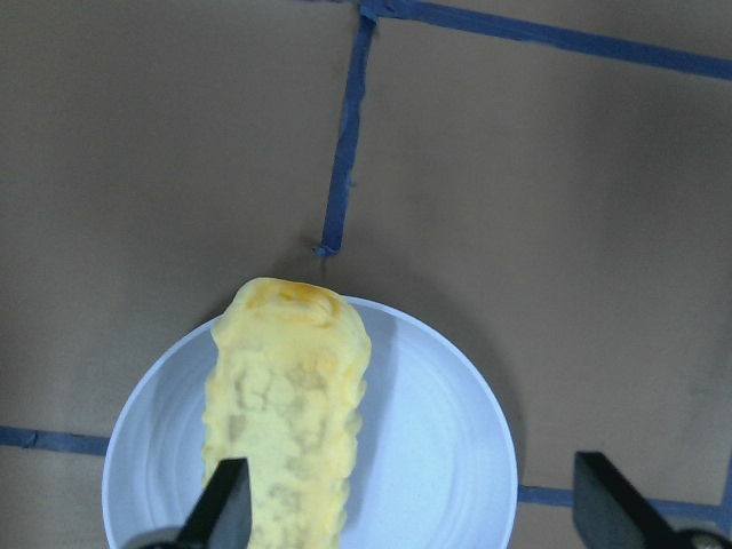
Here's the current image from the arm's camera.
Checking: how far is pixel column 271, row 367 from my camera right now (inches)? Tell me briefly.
Seen from the camera, pixel column 271, row 367 lies at a depth of 8.4 inches.
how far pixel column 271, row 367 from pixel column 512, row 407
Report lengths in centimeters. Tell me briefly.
Taking depth into account, pixel column 271, row 367 and pixel column 512, row 407 are 14.0 centimeters apart.
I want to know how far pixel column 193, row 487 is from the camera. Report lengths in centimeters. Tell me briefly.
Pixel column 193, row 487 sits 27.3 centimeters from the camera.
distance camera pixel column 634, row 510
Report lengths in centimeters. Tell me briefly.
Relative to the camera, pixel column 634, row 510 sits at a depth of 11.4 centimeters.
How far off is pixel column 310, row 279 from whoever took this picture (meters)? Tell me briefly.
Pixel column 310, row 279 has a depth from the camera of 0.270 meters.
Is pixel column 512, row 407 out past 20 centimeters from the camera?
Yep.
